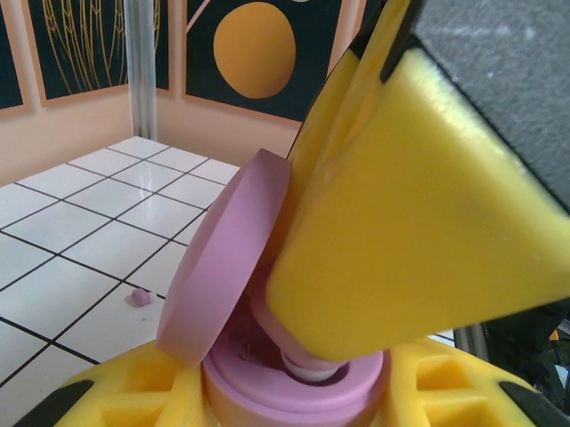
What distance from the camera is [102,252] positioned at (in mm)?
464

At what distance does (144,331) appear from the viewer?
0.37m

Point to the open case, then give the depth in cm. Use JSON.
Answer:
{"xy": [258, 401], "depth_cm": 6.0}

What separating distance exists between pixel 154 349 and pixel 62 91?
71.3 cm

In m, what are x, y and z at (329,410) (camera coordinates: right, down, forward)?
(0.008, 0.033, 0.059)

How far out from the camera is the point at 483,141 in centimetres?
3.8

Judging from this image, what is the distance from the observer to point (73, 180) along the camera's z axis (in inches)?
23.84

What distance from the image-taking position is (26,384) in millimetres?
304

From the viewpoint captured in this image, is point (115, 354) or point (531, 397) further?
point (115, 354)

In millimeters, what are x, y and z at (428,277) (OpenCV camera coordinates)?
(18, 8, 45)

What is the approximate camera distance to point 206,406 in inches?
2.52

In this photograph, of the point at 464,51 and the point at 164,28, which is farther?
the point at 164,28

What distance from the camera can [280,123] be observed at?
2.468 ft

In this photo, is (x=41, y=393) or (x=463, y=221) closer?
(x=463, y=221)

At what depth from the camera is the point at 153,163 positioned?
0.71 metres

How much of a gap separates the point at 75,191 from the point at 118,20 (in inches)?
14.69

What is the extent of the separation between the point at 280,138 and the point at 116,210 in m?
0.37

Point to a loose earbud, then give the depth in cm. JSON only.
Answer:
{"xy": [140, 296], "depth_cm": 39.6}

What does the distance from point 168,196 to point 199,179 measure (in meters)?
0.09

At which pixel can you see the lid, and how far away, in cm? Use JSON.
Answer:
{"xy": [223, 259], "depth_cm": 5.2}
